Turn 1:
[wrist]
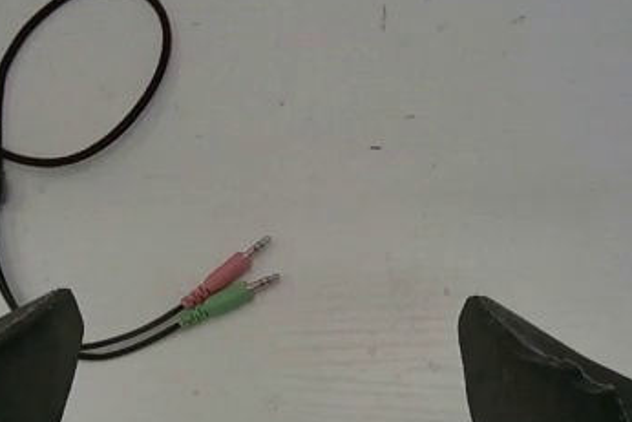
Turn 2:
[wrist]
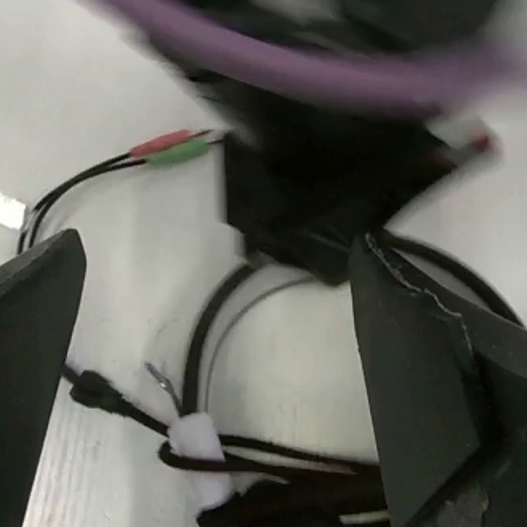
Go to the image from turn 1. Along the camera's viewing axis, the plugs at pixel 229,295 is 0.314 meters out.
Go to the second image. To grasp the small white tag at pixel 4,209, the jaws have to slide left.
